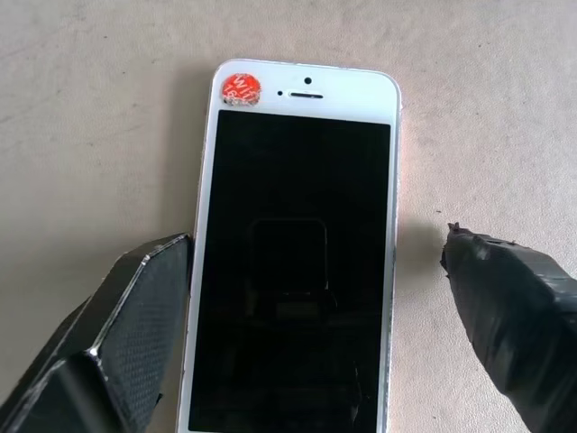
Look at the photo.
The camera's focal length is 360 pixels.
| the red sticker located at (240, 89) depth (from camera) | 105 mm. |
| deeper of the spot at pixel (355, 351) and the spot at pixel (527, 18) | The spot at pixel (527, 18). |
| range to the spot at pixel (306, 131) | 105 mm. |
| lens-to-spot at pixel (191, 280) distance | 98 mm. |
| distance from camera to the spot at pixel (488, 331) | 77 mm. |
| the spot at pixel (117, 231) camera distance | 105 mm. |
